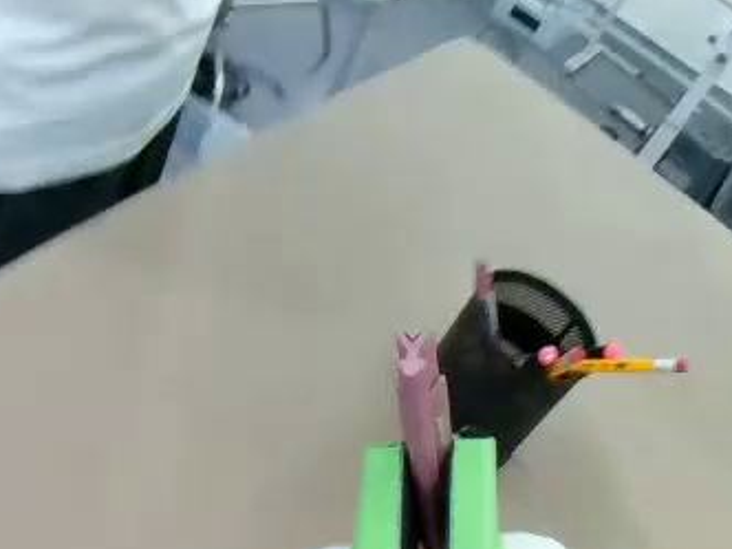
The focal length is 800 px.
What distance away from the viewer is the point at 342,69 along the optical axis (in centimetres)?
139.2

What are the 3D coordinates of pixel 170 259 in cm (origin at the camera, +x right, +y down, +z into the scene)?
(-12.7, -1.0, 50.9)

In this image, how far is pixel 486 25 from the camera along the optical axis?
3551 mm

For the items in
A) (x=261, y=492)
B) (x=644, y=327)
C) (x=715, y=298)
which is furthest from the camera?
(x=715, y=298)

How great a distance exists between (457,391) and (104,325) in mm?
210

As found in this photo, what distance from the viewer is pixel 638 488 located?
533mm

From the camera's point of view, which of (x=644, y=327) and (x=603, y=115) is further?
(x=603, y=115)

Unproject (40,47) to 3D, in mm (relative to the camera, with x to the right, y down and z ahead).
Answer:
(-258, -177, 579)

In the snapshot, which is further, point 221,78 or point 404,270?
point 221,78

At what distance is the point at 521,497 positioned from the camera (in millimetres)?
487

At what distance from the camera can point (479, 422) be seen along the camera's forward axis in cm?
45.6

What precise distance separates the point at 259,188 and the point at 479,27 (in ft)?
10.309

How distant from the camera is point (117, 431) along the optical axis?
41.0 cm

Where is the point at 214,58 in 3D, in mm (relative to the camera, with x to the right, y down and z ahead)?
(-433, -609, 2188)

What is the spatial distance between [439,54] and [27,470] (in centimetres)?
66.4

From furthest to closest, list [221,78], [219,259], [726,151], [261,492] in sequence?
[726,151], [221,78], [219,259], [261,492]

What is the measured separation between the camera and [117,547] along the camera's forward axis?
36.6cm

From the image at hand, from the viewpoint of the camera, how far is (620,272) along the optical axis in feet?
2.347

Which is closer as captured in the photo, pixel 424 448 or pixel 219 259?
pixel 424 448

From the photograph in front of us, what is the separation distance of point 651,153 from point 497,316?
2214 millimetres

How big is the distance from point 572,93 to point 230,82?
165.4 cm

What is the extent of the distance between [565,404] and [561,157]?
0.343m

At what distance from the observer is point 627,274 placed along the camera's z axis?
716 mm
